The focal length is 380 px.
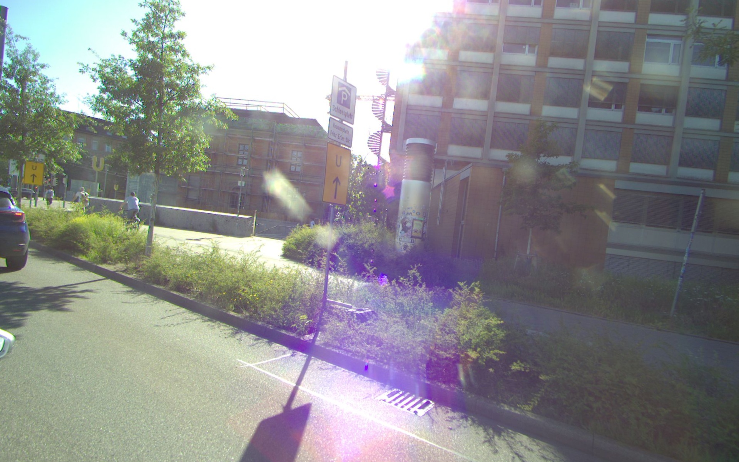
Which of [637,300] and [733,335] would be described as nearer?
[733,335]

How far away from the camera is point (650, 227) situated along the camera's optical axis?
17.1 m

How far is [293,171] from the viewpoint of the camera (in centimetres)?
4928

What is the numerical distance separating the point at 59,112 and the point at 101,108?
32.5ft

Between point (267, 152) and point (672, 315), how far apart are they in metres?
41.0

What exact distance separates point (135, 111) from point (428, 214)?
820cm

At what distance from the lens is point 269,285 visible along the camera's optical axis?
6.83 metres

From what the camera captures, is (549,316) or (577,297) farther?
(577,297)

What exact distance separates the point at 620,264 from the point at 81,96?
66.6 feet

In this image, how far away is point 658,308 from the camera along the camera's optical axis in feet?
30.7

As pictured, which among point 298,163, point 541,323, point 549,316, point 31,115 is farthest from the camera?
point 298,163

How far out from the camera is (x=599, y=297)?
9489mm

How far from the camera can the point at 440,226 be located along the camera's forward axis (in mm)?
25638

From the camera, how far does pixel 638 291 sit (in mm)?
9536

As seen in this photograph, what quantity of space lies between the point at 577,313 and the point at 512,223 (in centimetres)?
935

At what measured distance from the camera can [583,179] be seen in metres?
17.3

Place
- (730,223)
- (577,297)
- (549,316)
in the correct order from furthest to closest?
(730,223), (577,297), (549,316)

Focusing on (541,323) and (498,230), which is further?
(498,230)

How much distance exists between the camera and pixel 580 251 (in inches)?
685

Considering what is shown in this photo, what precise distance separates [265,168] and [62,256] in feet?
116

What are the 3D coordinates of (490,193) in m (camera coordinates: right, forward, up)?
(5.66, 18.08, 2.22)

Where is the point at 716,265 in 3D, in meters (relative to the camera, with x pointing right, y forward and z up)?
(15.04, 16.54, -1.01)

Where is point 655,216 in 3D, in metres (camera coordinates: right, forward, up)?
(14.67, 19.58, 1.22)
